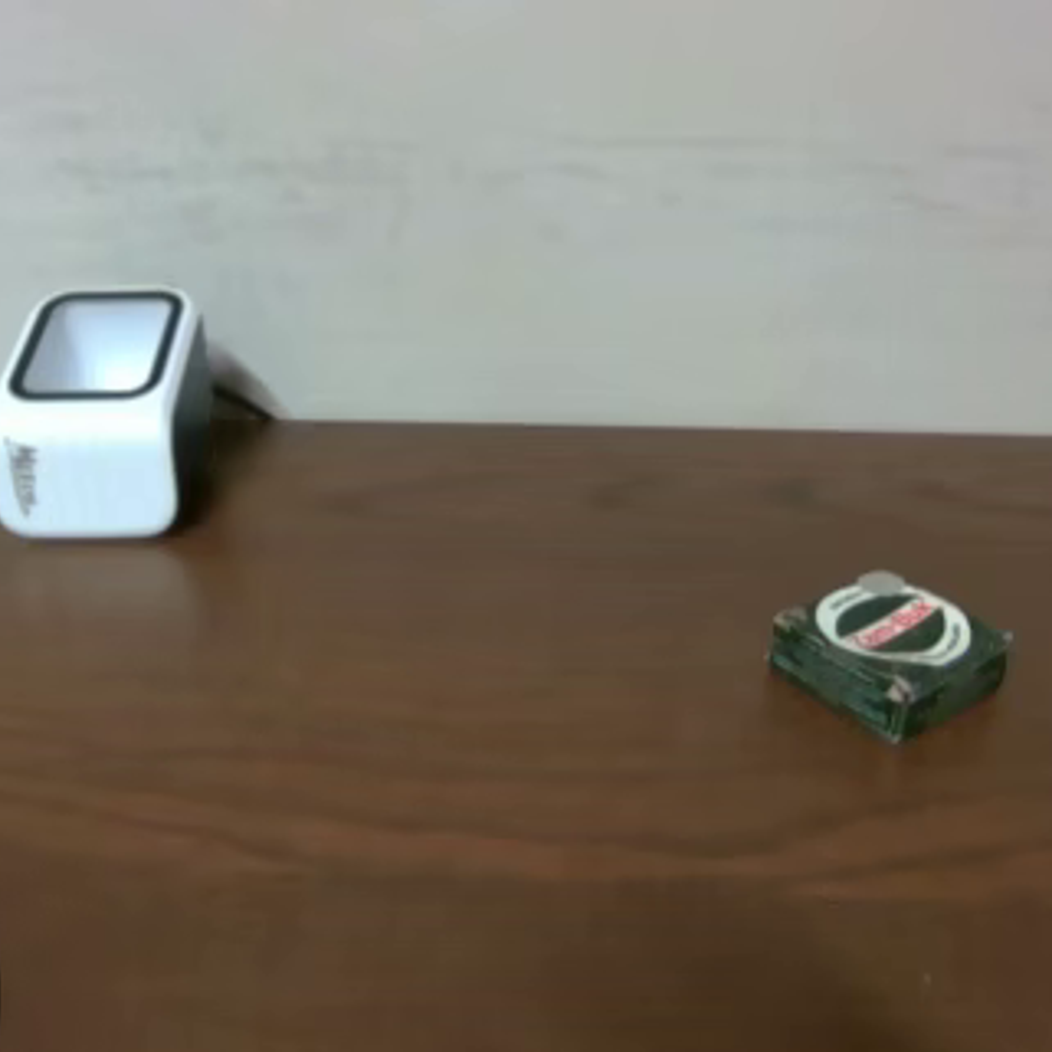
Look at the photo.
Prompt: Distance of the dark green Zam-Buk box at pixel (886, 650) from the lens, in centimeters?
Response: About 38.4 cm

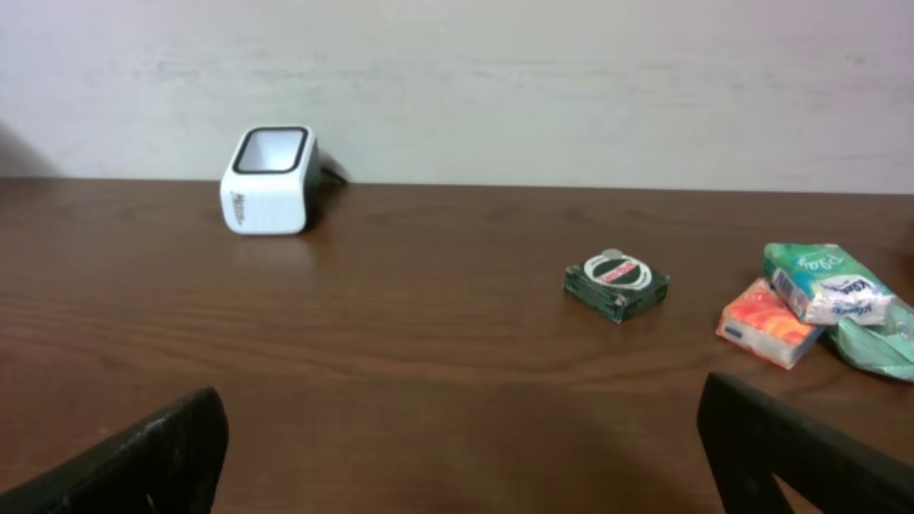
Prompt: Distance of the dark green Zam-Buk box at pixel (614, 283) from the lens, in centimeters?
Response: About 38.3 cm

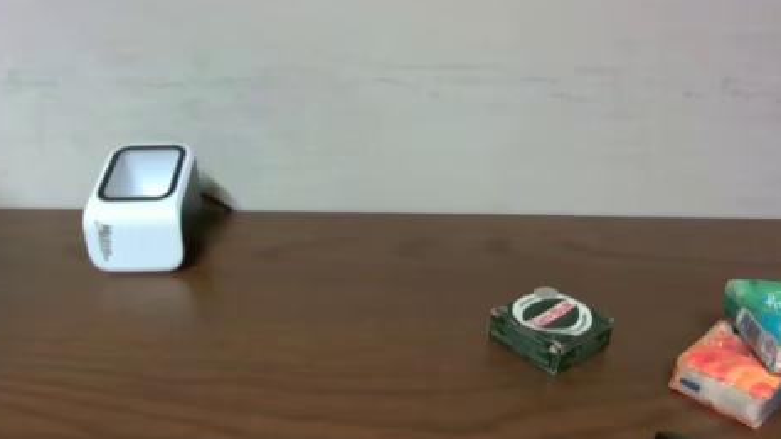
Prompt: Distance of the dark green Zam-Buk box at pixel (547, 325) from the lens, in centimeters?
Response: About 38.6 cm

